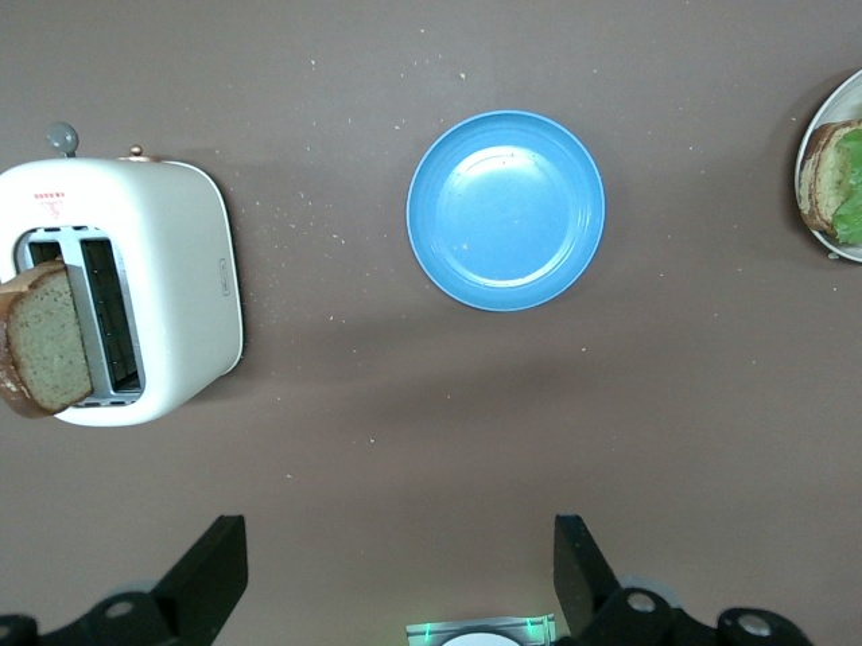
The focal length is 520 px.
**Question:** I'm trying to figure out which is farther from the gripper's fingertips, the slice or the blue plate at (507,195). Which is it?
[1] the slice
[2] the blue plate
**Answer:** 2

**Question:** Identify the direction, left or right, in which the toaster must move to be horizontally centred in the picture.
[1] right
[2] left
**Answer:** 1

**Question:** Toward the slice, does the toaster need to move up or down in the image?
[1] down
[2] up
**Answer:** 1

